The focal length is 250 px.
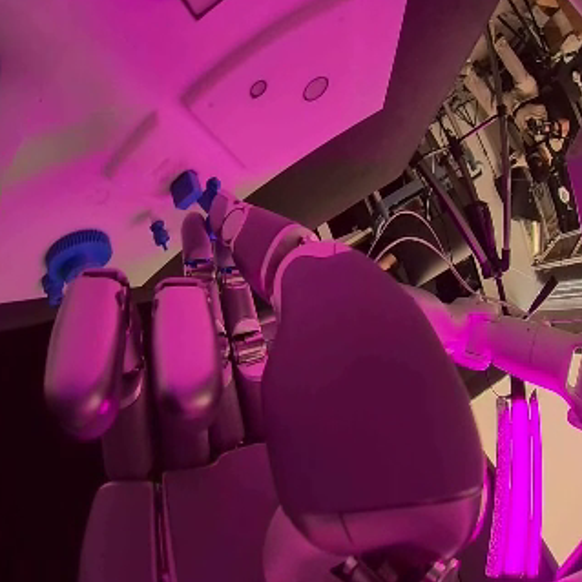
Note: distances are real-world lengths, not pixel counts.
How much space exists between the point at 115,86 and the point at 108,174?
0.195 feet

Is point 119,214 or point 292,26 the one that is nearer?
point 292,26

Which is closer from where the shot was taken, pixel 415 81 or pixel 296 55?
pixel 296 55

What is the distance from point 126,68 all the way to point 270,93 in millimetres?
96

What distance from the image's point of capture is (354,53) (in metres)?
0.153

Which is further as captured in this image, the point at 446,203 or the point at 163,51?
the point at 446,203

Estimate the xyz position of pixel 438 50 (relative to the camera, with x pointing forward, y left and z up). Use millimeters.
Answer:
(184, -157, 205)

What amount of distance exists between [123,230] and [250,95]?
6.02 inches

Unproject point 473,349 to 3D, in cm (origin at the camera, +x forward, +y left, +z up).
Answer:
(39.4, -35.4, -8.9)

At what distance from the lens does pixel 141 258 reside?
0.263m

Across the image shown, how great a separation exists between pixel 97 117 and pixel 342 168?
349mm

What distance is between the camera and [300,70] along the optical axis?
0.143 meters

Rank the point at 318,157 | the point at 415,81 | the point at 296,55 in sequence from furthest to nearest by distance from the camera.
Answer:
the point at 318,157
the point at 415,81
the point at 296,55

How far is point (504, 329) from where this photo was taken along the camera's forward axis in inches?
14.53

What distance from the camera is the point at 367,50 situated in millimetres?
154

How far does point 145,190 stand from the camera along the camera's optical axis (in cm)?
17.1

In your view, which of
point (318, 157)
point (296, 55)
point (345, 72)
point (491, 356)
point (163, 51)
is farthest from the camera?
point (491, 356)

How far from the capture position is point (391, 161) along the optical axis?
0.468m

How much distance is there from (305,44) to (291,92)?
35mm

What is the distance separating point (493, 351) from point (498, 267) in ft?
1.090

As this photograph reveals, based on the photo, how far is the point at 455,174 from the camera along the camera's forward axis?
0.696 meters

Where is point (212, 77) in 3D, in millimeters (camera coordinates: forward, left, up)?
(118, 45, 100)

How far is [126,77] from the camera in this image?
88 millimetres
